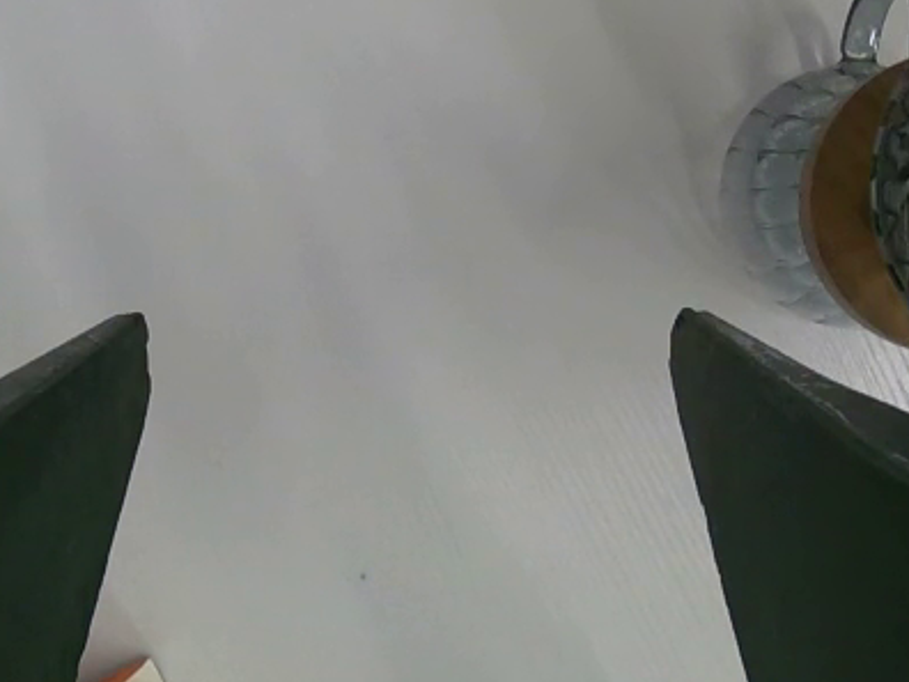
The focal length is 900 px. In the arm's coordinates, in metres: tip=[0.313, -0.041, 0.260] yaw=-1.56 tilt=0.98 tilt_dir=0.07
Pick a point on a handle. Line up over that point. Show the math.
Handle: at (861, 10)
Where the gripper would land: (460, 320)
Offset right in the image ≈ 0.170 m
Offset up in the image ≈ 0.129 m
Image right, in the arm's axes = (cos(yaw), sin(yaw)) = (cos(-1.56), sin(-1.56)) = (0.011, -1.000)
Image up, in the arm's axes = (-sin(yaw), cos(yaw)) = (1.000, 0.011)
Move = offset right × image right + offset up × image up = 0.170 × (0.011, -1.000) + 0.129 × (1.000, 0.011) = (0.131, -0.169) m
Target = tip + move = (0.313, -0.041) + (0.131, -0.169) = (0.444, -0.210) m
Distance to move = √(0.131² + (-0.169)²) = 0.214 m
Lined up before the move (within 0.02 m)? 0.214 ≥ 0.02, so no
